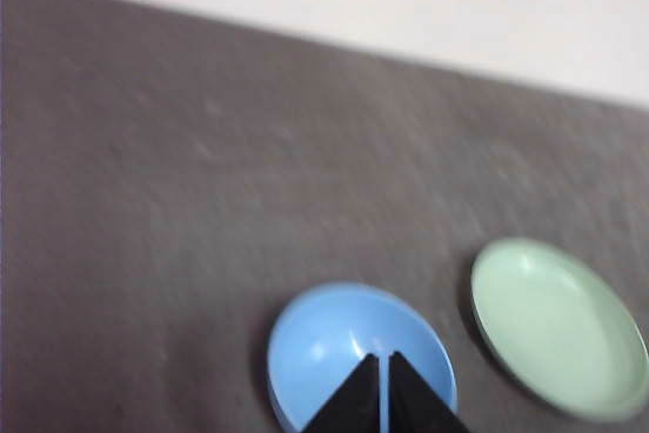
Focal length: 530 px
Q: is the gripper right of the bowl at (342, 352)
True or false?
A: True.
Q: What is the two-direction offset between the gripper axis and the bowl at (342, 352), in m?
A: It's 0.033 metres to the left and 0.152 metres down in the gripper's frame.
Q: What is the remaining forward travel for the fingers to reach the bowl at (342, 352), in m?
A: 0.248 metres along the approach axis.
